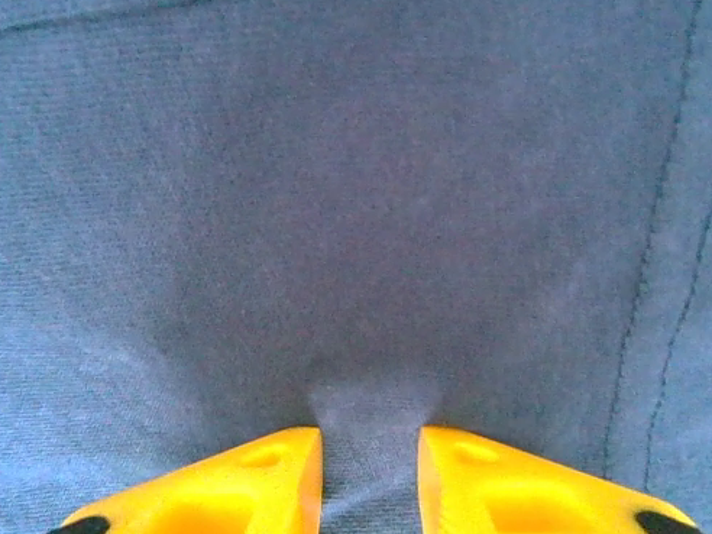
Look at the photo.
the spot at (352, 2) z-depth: 5.9 cm
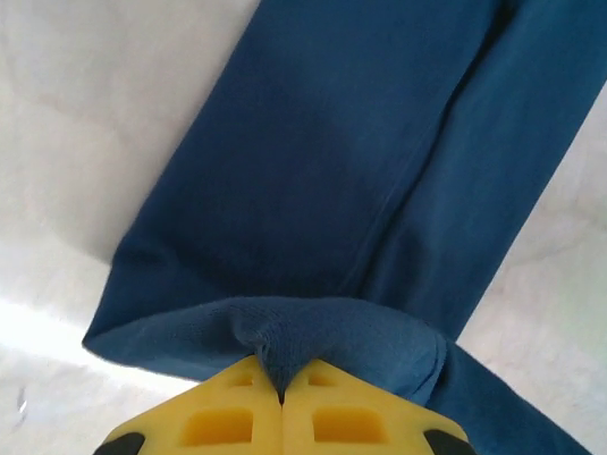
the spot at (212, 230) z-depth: 19.4 cm
